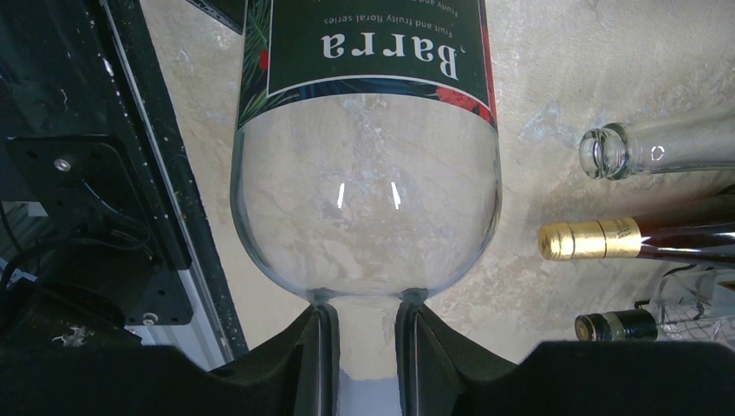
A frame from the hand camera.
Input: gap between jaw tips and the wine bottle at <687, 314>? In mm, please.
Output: Approximately 343 mm.
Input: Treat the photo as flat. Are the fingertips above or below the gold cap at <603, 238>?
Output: Below.
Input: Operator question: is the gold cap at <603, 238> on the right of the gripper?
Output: Yes.
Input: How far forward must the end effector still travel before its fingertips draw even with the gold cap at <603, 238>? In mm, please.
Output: Approximately 99 mm.
